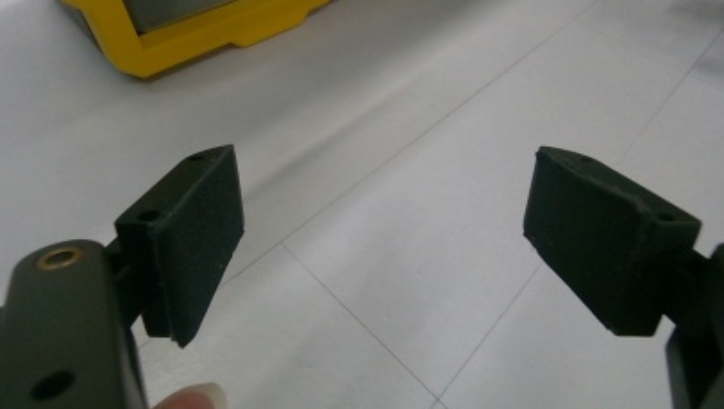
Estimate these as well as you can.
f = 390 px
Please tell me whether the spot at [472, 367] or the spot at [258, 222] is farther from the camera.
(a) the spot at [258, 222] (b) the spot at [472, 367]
(a) the spot at [258, 222]

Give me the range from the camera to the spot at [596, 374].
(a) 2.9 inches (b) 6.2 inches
(b) 6.2 inches

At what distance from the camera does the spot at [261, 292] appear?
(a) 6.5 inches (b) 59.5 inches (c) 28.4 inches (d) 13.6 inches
(a) 6.5 inches

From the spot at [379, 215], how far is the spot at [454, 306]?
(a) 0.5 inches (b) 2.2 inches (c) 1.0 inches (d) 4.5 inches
(b) 2.2 inches

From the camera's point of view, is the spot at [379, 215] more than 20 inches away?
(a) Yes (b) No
(b) No

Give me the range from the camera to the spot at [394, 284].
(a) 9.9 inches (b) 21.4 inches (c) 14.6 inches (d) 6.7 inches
(d) 6.7 inches

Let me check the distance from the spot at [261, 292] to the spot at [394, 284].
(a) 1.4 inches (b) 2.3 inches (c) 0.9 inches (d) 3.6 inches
(b) 2.3 inches

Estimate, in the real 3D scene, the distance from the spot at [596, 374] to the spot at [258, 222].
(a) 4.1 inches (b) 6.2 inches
(b) 6.2 inches

